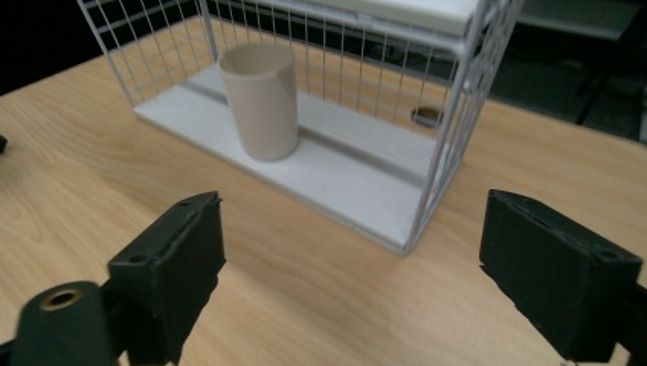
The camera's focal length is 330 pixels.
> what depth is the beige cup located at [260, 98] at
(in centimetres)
The camera is 30.0 centimetres from the beige cup located at [260, 98].
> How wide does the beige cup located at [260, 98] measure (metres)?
Best guess: 0.066 metres.
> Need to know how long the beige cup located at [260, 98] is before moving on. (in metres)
Estimated 0.120 metres.
